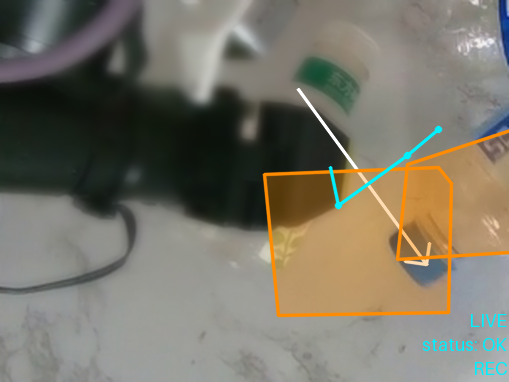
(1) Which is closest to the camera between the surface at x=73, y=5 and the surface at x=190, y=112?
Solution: the surface at x=73, y=5
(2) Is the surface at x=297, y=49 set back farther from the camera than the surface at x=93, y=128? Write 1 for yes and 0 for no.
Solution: 1
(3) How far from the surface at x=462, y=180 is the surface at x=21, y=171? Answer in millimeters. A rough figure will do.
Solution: 187 millimeters
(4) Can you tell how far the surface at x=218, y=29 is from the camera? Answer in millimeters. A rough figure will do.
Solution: 308 millimeters
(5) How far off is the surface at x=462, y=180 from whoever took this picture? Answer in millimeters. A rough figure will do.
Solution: 298 millimeters
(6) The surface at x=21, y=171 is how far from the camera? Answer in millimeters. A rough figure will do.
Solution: 268 millimeters
